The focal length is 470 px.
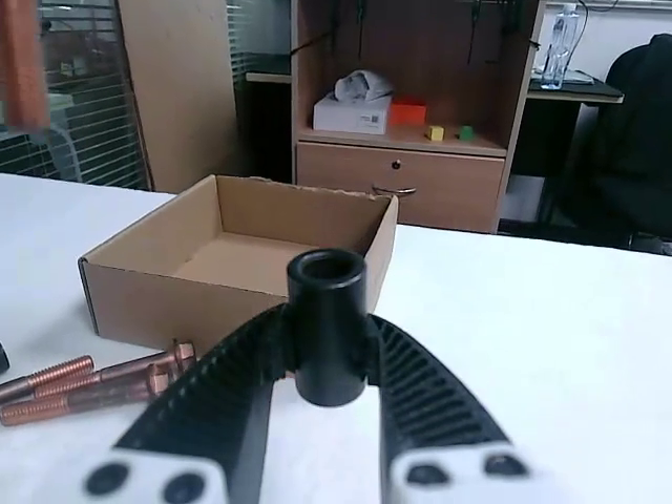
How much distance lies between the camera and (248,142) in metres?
1.787

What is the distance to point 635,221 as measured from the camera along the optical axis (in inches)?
59.85

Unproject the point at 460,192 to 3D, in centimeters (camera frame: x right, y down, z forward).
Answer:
(29.0, -15.1, 120.0)

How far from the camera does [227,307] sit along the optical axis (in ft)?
0.808

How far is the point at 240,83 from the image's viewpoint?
1702 mm

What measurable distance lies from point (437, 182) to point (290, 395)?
1019 mm

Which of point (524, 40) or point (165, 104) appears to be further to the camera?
point (165, 104)

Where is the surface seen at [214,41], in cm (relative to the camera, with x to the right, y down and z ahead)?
(-40.7, -65.5, 147.7)

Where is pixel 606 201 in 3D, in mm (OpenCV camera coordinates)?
(920, -181, 1680)

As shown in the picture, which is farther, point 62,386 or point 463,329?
point 463,329

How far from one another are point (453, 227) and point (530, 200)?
1.101 meters

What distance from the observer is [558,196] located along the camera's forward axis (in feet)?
6.651

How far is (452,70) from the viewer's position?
1.363 meters

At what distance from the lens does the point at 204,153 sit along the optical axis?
1.442 meters

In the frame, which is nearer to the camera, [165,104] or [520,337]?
[520,337]

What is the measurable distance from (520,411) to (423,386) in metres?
0.172

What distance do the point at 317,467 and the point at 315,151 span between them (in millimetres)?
1076

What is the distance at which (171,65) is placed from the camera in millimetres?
1260

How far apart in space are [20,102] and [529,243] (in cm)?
40.4

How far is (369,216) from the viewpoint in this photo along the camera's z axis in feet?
1.230

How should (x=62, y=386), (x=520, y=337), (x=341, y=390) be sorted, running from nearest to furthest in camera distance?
(x=341, y=390), (x=62, y=386), (x=520, y=337)

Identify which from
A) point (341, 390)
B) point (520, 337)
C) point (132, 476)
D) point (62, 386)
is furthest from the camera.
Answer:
point (520, 337)
